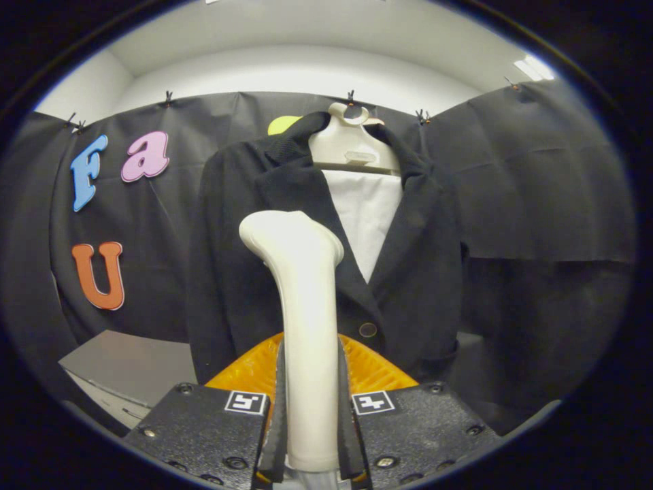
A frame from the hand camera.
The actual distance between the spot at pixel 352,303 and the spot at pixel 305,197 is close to 5.5 in.
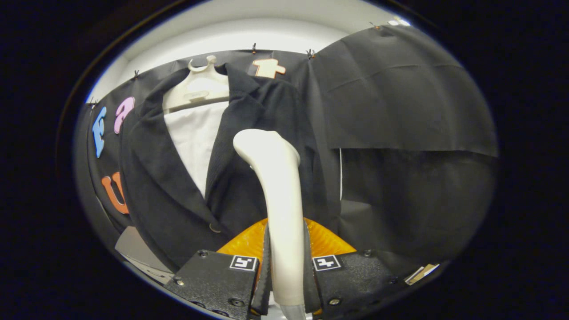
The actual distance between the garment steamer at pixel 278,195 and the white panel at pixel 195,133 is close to 6.7 in.
